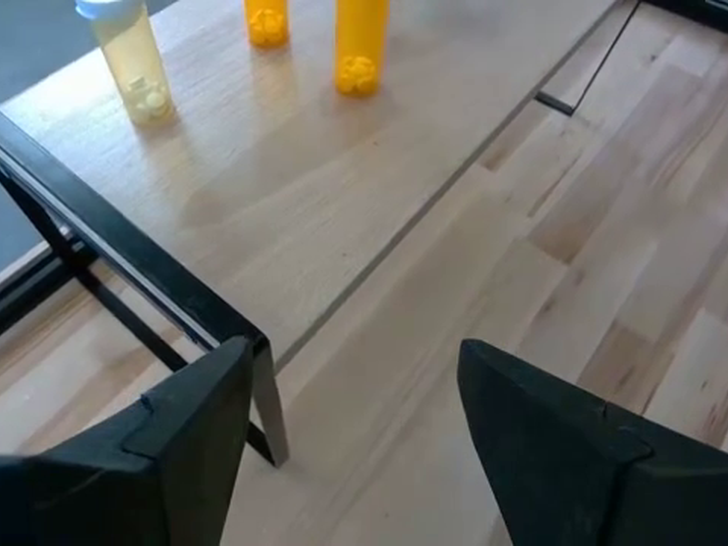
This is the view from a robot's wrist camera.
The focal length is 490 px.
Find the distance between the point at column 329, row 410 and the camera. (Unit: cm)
It's about 30.8cm away.
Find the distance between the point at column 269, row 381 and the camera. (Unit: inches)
The camera is 6.5in from the point at column 269, row 381.
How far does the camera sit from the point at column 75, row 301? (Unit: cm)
The depth is 33.0cm.
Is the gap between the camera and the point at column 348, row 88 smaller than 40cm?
Yes
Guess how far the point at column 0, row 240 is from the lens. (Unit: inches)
Somewhere near 51.7in.
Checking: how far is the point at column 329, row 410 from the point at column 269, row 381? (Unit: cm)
15.0cm or so.
